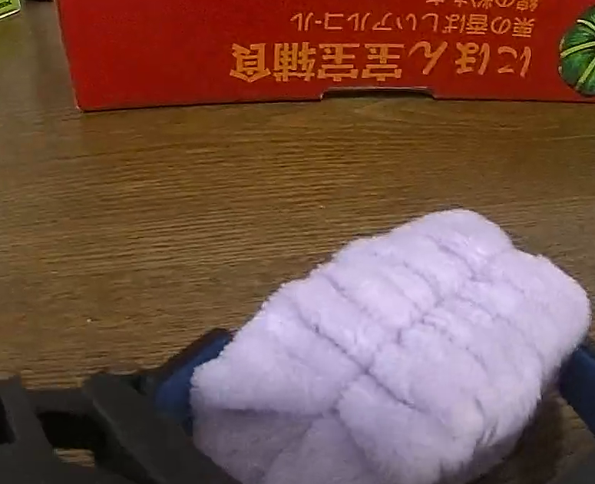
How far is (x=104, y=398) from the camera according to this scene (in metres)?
0.092

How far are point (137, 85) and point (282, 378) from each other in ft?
0.683

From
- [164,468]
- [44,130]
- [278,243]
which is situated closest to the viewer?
[164,468]

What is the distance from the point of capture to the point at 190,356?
0.127 metres

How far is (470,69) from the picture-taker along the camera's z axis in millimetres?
272

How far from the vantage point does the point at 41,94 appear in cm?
30.6

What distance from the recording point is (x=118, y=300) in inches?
7.40

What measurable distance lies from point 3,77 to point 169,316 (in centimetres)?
24.8

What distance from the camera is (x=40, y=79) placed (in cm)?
32.3

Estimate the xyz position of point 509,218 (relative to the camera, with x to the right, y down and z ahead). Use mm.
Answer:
(83, -9, 213)

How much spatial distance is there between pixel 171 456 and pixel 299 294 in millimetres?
58

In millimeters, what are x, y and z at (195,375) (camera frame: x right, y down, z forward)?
(-22, 27, 116)

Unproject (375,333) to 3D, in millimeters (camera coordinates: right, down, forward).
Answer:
(16, 19, 117)

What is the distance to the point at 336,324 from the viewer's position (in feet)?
0.390

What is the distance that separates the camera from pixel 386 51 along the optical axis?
26.4 cm

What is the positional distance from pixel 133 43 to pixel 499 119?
0.609 ft

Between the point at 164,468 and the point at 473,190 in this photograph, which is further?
the point at 473,190

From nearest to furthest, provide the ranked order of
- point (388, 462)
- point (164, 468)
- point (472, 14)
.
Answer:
1. point (164, 468)
2. point (388, 462)
3. point (472, 14)

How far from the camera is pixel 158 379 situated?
0.373 feet

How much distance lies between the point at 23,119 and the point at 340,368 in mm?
253

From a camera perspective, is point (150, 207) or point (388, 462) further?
point (150, 207)

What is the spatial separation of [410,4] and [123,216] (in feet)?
0.522

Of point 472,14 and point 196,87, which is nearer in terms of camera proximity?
point 472,14
